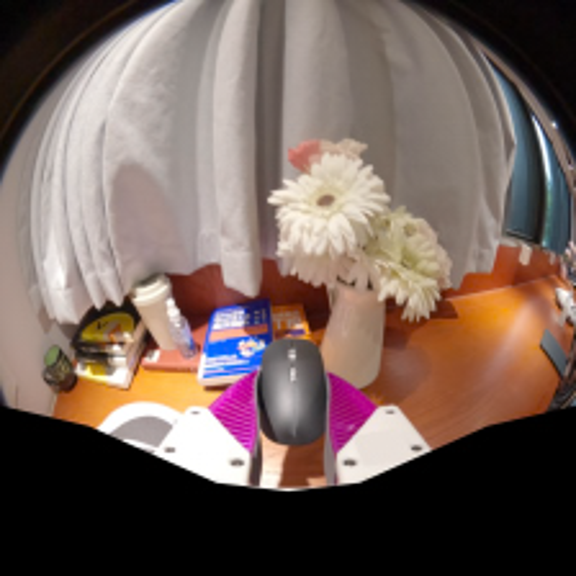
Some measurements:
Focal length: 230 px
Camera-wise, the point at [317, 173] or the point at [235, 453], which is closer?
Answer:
the point at [235, 453]
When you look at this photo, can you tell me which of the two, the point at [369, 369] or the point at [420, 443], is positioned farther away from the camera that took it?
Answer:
the point at [369, 369]
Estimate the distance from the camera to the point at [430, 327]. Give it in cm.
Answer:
~50.4 centimeters
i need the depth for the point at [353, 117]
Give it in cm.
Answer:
~27.5 centimeters
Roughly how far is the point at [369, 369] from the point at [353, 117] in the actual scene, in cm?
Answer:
~43.5 centimeters
